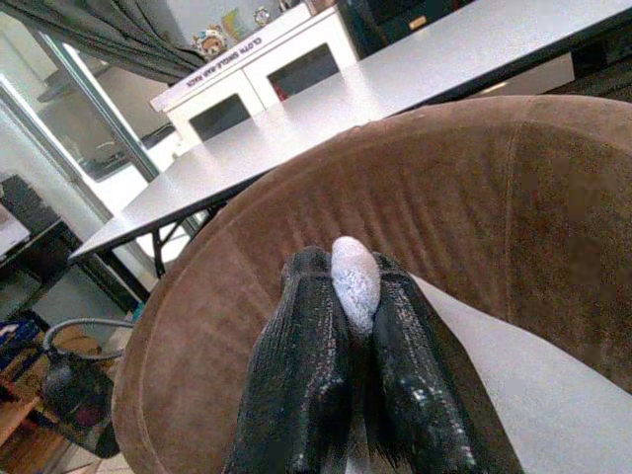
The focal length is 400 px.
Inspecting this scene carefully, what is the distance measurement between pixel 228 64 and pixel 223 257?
886 millimetres

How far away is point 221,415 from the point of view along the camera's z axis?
2.020 feet

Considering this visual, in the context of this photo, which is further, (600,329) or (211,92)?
(211,92)

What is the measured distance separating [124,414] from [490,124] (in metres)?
0.655

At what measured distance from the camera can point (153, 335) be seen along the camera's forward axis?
2.057ft

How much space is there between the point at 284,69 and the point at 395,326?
134.9cm

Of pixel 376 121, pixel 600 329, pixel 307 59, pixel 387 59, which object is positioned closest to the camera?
pixel 600 329

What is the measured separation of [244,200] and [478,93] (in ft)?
1.413

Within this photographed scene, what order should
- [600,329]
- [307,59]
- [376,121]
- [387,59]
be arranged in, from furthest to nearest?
1. [307,59]
2. [387,59]
3. [376,121]
4. [600,329]

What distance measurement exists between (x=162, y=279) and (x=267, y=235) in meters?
0.207

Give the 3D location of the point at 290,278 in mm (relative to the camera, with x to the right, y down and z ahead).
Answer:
(-5, 9, 75)

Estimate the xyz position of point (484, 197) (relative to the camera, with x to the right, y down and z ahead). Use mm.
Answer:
(218, -45, 518)

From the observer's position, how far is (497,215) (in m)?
0.511

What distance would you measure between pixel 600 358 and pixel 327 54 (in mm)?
1104

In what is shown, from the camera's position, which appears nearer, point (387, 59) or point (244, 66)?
point (387, 59)

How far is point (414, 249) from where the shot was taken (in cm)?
58.3

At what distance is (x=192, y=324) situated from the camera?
0.636 metres

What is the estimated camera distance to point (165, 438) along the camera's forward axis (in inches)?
22.65

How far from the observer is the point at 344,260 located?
76 millimetres

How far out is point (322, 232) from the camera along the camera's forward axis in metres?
0.636

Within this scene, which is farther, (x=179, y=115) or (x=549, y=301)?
(x=179, y=115)

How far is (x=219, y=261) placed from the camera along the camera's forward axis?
674 millimetres

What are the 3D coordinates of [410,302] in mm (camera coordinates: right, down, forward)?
(16, 12, 69)
